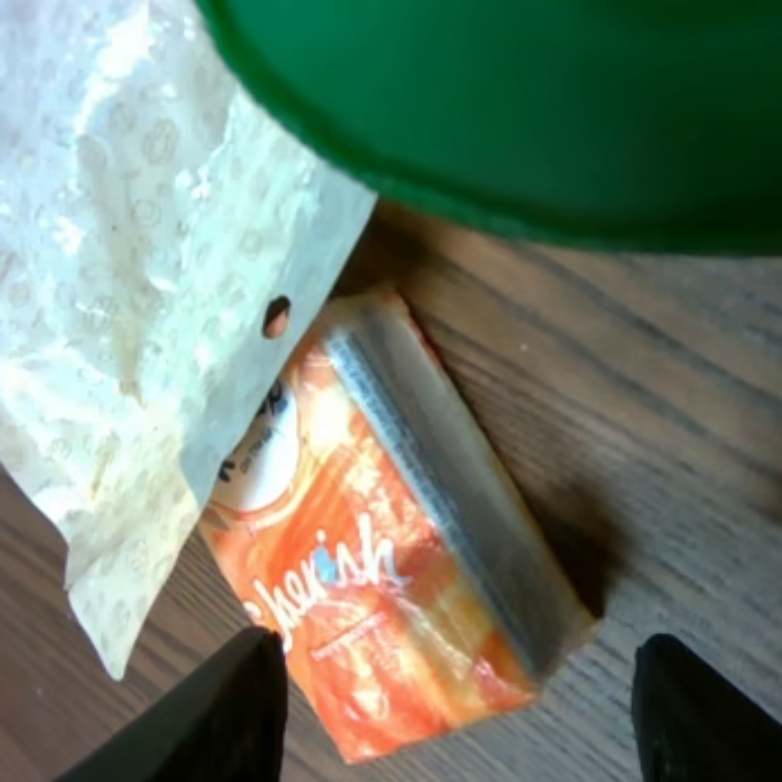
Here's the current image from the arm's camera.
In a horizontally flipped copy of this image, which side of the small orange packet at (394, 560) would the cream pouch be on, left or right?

right

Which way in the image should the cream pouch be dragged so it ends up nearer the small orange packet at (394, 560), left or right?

right

